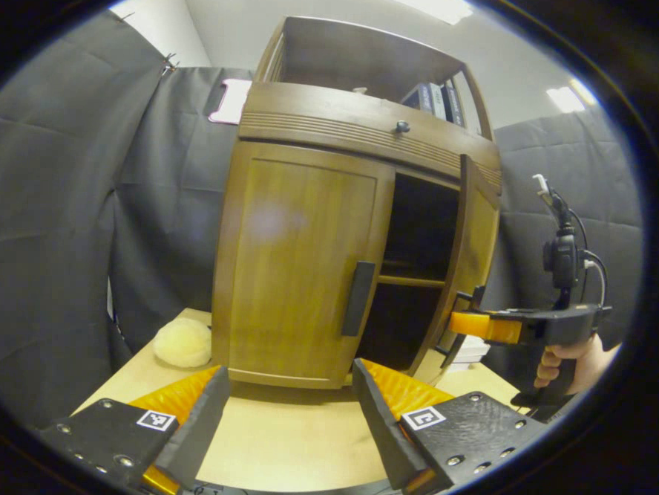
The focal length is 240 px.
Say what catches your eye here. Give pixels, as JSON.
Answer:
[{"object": "light wooden table", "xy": [274, 438]}, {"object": "pale fluffy ball", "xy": [182, 343]}, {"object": "shelf", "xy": [412, 281]}, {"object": "dark vertical handle", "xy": [358, 297]}, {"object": "brown wooden shoe cabinet", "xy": [326, 126]}]

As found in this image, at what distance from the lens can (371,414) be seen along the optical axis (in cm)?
9.0

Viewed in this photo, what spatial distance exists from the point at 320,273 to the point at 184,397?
30.8 centimetres

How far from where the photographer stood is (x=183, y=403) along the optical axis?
2.87 inches

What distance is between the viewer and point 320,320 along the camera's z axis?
390 mm

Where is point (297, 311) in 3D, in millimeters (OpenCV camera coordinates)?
(-51, 122, 380)

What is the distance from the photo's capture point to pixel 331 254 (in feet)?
1.235

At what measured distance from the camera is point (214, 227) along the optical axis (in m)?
0.811

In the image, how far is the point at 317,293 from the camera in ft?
1.255

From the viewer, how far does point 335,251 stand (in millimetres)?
377

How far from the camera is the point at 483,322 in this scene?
10.49 inches

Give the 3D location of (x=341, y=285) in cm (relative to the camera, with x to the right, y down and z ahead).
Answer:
(2.0, 7.1, 38.8)
